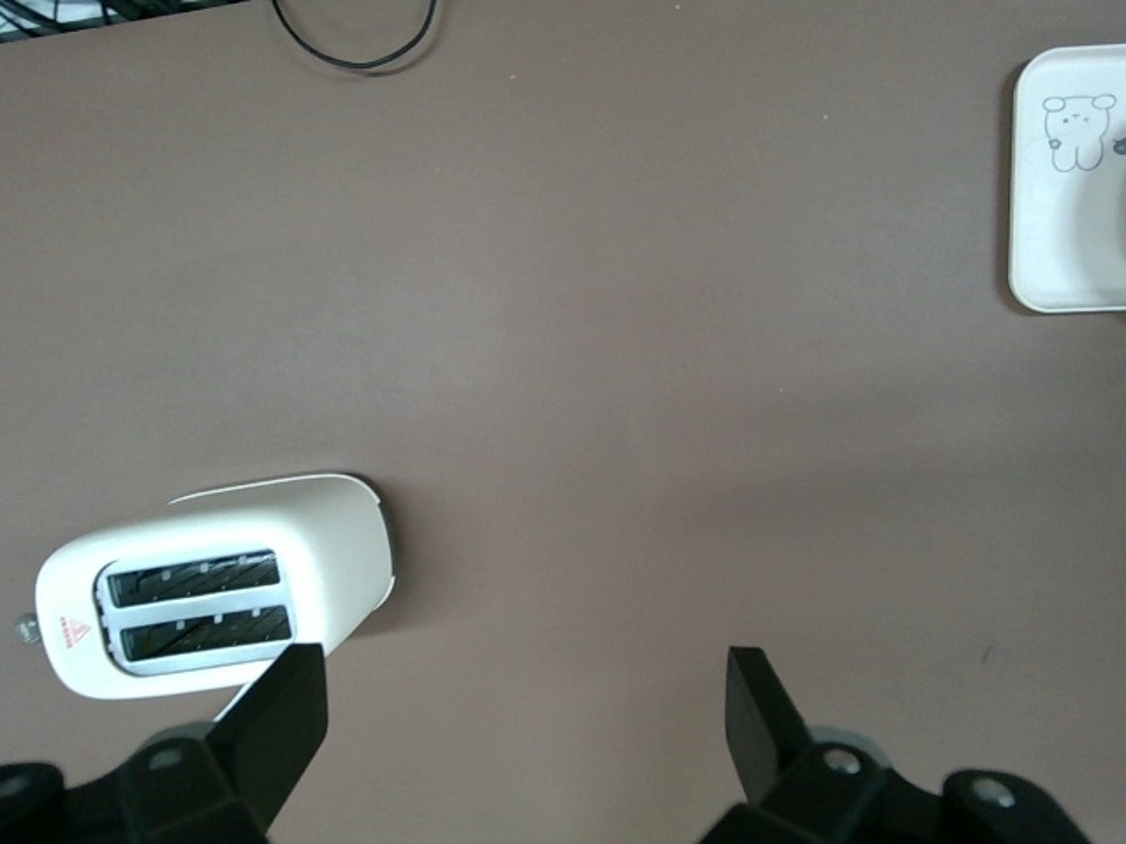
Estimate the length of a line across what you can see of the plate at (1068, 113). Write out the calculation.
Real size ≈ 22.1 cm
Opposite edges: (1067, 48), (1067, 312)
Size in the image = 312 - 48 = 264 px
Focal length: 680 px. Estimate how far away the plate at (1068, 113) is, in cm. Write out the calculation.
Depth = focal length * real size / size in the image = 680 * 22.1 / 264 = 56.9 cm
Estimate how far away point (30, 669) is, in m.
0.662
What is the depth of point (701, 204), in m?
0.603
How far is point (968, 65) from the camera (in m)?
0.584
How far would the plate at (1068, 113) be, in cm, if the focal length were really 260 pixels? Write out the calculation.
Depth = focal length * real size / size in the image = 260 * 22.1 / 264 = 21.8 cm
